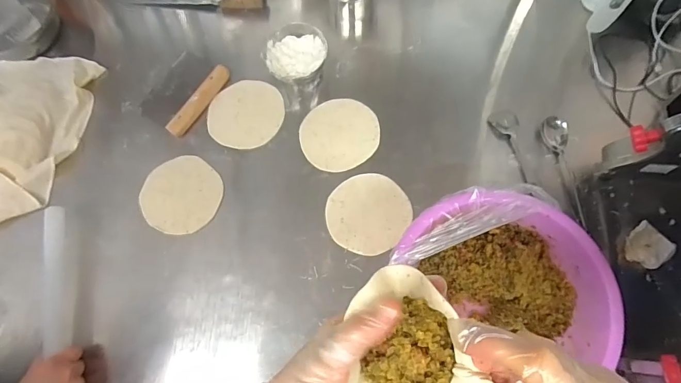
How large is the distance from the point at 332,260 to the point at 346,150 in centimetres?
18.4

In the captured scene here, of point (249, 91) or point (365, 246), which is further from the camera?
point (249, 91)

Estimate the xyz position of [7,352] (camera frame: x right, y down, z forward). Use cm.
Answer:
(-49.8, 24.1, 58.8)

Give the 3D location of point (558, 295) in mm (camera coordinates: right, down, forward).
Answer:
(295, 141, 531)

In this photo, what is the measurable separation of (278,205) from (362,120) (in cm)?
20.4

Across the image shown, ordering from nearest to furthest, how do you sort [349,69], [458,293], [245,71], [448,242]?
[448,242], [458,293], [349,69], [245,71]

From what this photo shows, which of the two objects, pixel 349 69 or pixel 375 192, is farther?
pixel 349 69

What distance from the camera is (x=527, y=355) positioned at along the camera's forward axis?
0.191 meters

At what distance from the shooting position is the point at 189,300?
0.585 metres

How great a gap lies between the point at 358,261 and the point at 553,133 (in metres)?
0.374

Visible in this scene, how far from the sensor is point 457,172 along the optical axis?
65.0cm

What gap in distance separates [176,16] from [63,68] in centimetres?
30.0

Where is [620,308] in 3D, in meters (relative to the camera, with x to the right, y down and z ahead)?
(0.323, 0.135, 0.454)

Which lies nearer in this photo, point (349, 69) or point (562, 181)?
point (562, 181)

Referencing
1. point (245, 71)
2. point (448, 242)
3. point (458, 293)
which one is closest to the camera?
point (448, 242)

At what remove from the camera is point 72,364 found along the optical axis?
52.2cm

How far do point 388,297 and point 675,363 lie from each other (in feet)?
1.126

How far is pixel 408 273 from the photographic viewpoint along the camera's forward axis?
0.903ft

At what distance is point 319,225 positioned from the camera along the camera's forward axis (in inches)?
24.31

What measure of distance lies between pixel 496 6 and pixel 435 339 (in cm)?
77.8

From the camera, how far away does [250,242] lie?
0.618 m

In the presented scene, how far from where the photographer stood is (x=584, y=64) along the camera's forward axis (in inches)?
29.63

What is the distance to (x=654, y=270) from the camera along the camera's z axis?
22.44 inches
